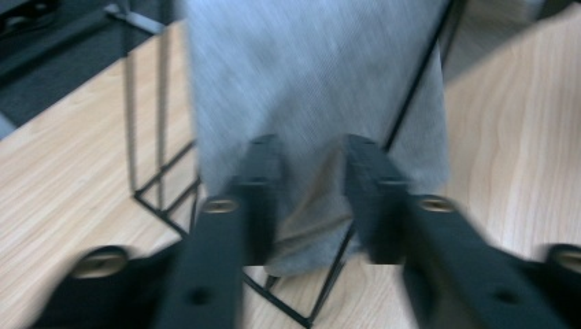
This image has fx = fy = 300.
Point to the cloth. <308, 76>
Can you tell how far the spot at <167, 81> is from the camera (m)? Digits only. 0.308
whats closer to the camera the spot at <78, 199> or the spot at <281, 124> spot at <281, 124>
